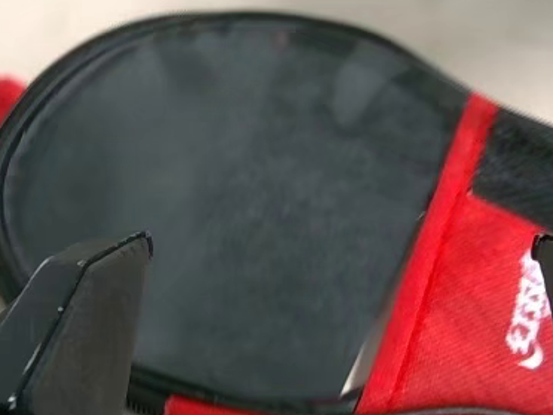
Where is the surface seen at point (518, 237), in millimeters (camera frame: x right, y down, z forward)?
(78, 10, 186)

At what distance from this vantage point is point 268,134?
8.51 inches

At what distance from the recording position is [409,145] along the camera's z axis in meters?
0.215

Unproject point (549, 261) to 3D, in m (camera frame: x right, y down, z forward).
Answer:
(0.047, 0.009, 0.099)

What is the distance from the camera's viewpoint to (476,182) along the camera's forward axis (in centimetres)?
20.2

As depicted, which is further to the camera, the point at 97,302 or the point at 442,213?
the point at 442,213

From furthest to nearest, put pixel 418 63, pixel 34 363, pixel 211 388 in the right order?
pixel 418 63 → pixel 211 388 → pixel 34 363

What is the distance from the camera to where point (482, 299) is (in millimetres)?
176

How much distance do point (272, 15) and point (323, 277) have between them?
121 millimetres

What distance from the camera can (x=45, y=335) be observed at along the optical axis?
0.066 meters

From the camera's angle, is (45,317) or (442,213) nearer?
(45,317)

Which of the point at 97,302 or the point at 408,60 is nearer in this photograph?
the point at 97,302

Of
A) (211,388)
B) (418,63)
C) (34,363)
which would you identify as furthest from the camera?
(418,63)

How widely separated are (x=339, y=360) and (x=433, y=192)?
69mm

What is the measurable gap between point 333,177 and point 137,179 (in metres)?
0.067

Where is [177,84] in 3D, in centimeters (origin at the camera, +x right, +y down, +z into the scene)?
(-3.7, -4.7, 22.4)

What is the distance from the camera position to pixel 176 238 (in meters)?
0.190

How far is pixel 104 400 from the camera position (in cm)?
7.8

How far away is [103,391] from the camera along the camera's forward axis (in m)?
0.078

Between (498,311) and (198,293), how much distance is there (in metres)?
0.090

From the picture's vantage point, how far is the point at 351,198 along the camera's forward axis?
202 millimetres

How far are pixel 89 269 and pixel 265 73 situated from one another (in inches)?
6.59

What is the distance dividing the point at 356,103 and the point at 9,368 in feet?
0.602
